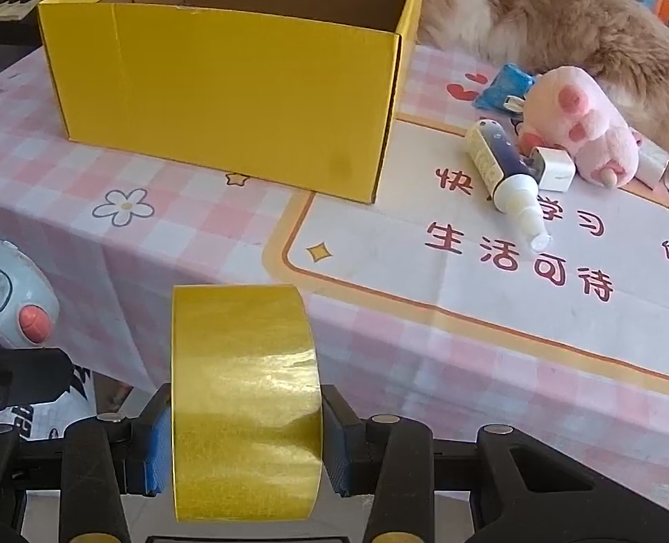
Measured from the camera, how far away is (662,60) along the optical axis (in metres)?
0.430

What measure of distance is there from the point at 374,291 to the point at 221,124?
14.2 cm

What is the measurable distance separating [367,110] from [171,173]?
0.143 meters

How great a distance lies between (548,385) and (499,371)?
30 millimetres

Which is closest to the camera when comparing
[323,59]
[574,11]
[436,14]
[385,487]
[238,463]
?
[385,487]

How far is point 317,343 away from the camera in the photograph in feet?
0.928

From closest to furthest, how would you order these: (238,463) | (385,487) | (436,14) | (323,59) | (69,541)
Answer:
1. (69,541)
2. (385,487)
3. (238,463)
4. (323,59)
5. (436,14)

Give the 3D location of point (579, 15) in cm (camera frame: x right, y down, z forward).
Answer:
(26.2, -25.6, 44.0)

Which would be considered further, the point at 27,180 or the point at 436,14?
the point at 436,14

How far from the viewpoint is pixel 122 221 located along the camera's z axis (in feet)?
0.984

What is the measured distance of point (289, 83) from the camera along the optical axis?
0.280 metres

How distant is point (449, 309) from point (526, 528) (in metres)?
0.227

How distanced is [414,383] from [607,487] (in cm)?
21.1

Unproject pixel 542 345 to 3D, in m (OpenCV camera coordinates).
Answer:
(0.120, 0.041, 0.275)

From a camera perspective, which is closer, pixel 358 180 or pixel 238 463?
pixel 238 463

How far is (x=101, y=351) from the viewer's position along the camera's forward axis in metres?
0.390

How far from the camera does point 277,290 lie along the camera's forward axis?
0.484ft

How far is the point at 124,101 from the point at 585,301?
33.0 cm

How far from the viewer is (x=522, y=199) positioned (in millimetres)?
319

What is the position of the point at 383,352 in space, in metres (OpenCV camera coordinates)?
(0.026, 0.043, 0.272)

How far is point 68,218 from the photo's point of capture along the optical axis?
0.973ft

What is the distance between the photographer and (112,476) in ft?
0.227

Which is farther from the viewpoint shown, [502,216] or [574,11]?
[574,11]
